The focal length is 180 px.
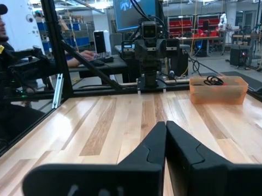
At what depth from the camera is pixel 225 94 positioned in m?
0.56

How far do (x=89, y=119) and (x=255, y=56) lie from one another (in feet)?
15.69

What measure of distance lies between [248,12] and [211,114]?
466.4 cm

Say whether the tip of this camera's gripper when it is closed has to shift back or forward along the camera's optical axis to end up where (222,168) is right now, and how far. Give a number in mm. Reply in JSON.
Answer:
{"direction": "back", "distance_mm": 69}

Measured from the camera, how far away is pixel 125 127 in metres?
0.50

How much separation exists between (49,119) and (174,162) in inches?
23.71

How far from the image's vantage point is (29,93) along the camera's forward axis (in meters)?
0.85

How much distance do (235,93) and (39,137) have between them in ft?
1.98

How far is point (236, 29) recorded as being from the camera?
401.4 cm

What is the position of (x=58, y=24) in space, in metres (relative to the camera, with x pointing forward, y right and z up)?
(0.701, -0.273, 0.281)

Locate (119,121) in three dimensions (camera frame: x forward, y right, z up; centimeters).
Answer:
(54.0, -3.4, -7.1)

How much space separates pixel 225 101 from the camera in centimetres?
56.9

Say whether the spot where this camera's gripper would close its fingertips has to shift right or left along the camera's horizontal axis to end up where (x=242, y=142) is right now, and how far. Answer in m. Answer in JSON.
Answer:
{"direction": "right", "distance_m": 0.229}

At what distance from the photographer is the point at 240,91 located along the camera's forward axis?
1.773 feet

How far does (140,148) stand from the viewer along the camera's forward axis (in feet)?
0.23

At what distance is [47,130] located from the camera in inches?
21.22

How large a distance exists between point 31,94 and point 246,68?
4465 mm

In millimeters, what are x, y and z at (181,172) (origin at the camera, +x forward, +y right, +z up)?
(70, 20, -30)

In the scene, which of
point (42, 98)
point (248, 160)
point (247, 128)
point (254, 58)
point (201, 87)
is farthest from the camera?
point (254, 58)

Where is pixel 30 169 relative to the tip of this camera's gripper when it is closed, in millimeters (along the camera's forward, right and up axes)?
(276, -227, -128)

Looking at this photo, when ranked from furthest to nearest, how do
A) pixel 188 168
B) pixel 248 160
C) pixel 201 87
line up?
1. pixel 201 87
2. pixel 248 160
3. pixel 188 168

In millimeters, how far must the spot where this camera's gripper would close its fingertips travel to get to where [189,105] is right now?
517

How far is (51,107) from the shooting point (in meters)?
0.70

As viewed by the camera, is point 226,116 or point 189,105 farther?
point 189,105

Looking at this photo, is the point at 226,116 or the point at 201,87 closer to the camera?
the point at 226,116

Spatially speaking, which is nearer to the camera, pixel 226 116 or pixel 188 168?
pixel 188 168

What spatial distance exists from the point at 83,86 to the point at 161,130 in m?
0.83
